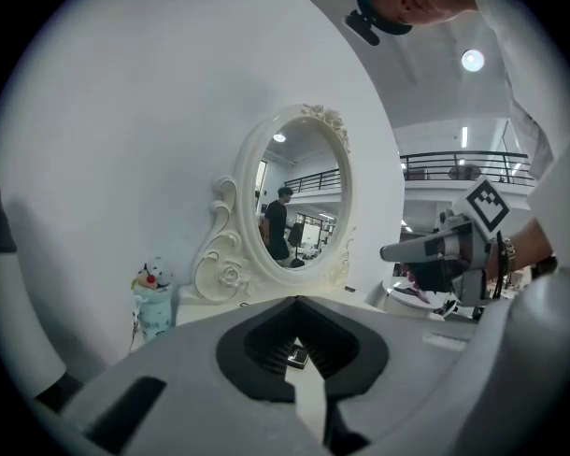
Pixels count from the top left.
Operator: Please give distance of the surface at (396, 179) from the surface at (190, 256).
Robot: roughly 69.0 inches
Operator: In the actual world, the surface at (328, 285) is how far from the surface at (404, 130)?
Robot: About 204.6 inches apart.
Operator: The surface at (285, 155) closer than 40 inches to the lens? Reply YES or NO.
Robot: YES
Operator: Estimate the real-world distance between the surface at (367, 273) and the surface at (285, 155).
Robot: 35.8 inches
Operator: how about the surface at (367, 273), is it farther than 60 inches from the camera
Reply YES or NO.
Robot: NO
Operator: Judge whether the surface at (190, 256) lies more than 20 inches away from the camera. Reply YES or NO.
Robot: NO
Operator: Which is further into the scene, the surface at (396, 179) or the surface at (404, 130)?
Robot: The surface at (404, 130) is the farther one.
